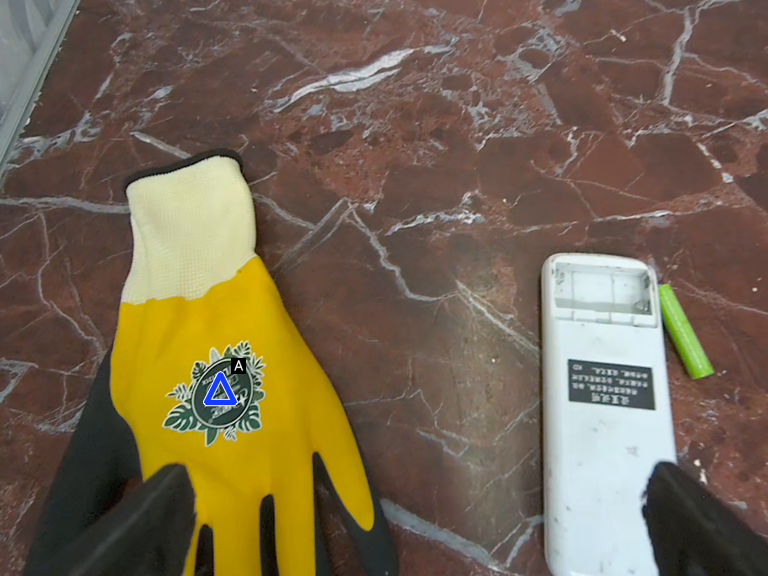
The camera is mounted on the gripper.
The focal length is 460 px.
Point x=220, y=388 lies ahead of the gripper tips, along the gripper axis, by 0.095 m.
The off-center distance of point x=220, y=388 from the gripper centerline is 0.087 m left.
